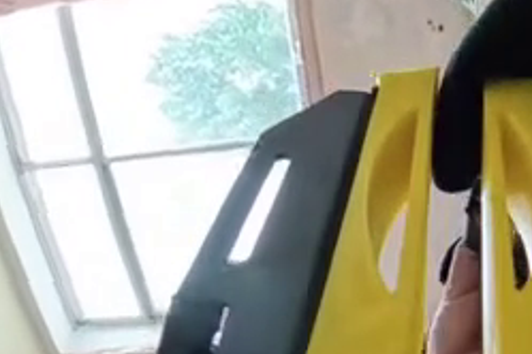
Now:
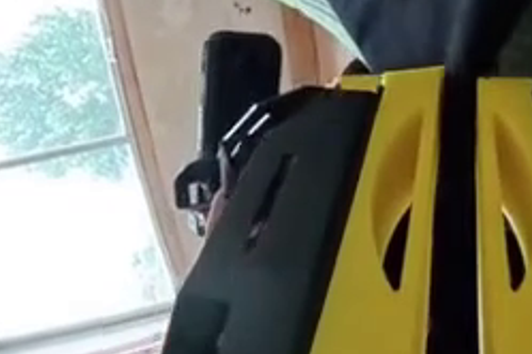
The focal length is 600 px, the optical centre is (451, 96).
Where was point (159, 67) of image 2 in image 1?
[344, 73]
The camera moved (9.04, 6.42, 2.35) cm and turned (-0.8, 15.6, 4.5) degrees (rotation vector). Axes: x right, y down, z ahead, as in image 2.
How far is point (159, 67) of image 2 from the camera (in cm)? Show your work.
Match in image 1: (344, 73)
Lens distortion: too large to triangulate
Depth ≈ 294.9 cm
